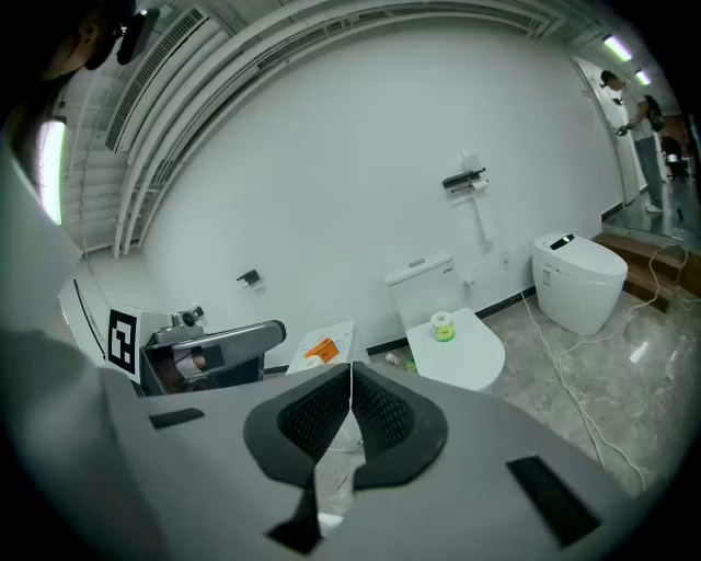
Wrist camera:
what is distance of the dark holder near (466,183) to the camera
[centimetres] 87.3 cm
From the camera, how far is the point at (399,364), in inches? 47.4 in
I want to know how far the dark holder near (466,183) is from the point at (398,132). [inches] 22.0 in
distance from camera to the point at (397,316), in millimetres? 1249 mm
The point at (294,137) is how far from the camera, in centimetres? 92.8 cm
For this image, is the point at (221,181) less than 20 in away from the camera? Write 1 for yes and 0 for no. 0
